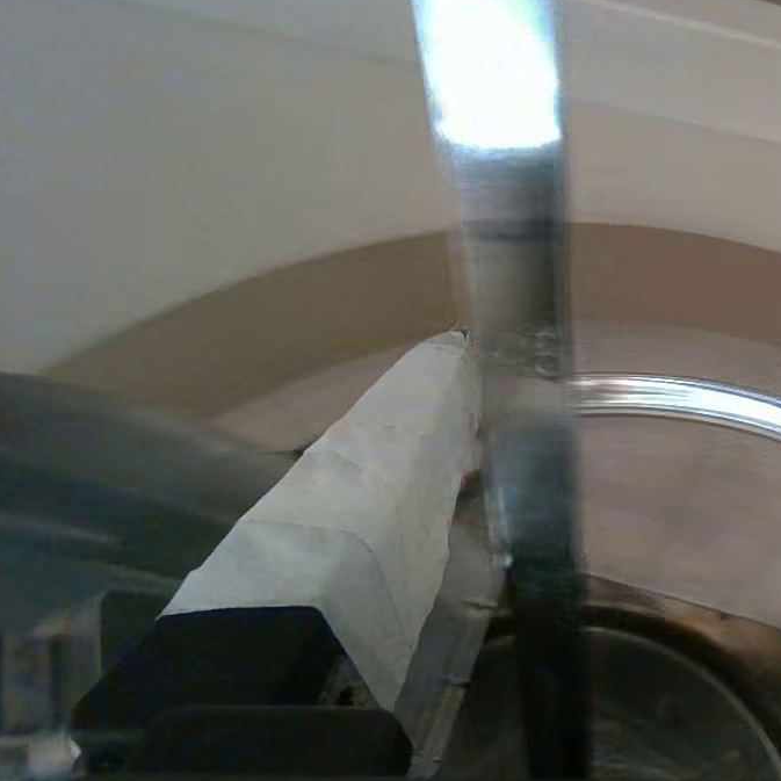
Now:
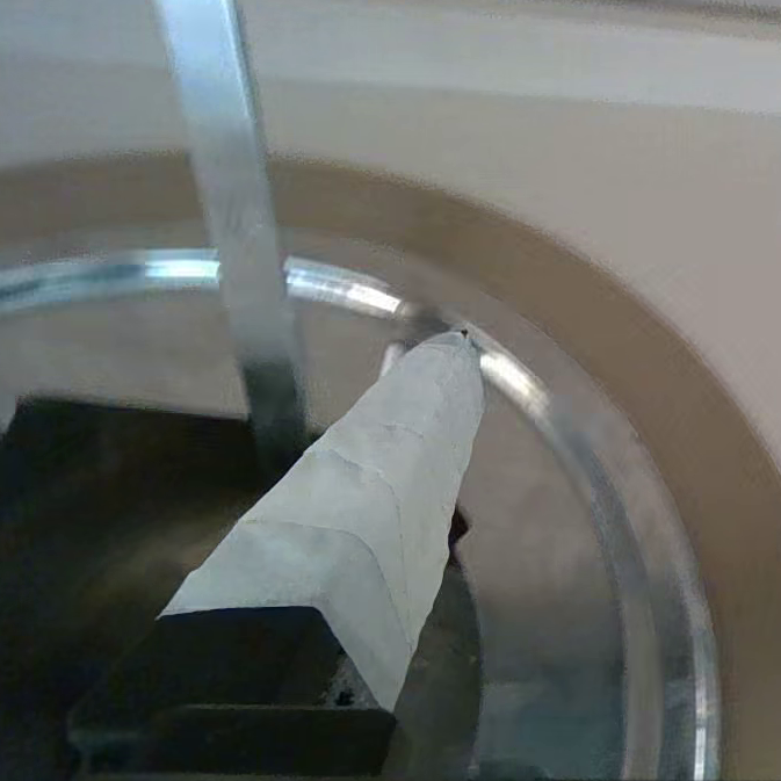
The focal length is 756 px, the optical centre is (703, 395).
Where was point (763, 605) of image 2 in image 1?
out of view
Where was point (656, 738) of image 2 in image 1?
out of view
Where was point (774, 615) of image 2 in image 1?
out of view
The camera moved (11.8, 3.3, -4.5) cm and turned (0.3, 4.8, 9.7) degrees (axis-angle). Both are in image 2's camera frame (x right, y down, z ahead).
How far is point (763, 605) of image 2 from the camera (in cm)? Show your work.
Match in image 1: out of view, so can't triangulate
Depth by eye ≈ 19.4 cm
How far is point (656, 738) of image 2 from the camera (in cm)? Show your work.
Match in image 1: out of view, so can't triangulate
Depth by eye ≈ 17.0 cm
